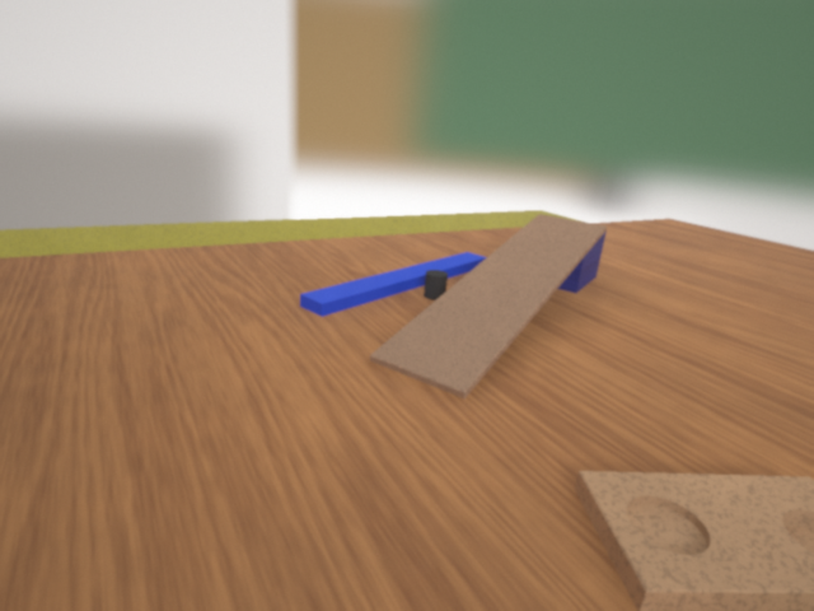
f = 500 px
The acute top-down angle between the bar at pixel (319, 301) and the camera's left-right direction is 48 deg.
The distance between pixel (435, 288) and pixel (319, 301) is 8.2 centimeters.
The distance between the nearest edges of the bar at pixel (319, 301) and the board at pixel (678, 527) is 17.7 centimeters.
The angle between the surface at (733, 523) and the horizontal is 0 deg.
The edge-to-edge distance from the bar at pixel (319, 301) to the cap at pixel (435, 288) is 1.2 centimeters.
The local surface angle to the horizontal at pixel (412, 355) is 12 deg.
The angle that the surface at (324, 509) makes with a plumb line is 90 deg.
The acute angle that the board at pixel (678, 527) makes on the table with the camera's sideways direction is 3 deg.
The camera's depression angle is 21 deg.
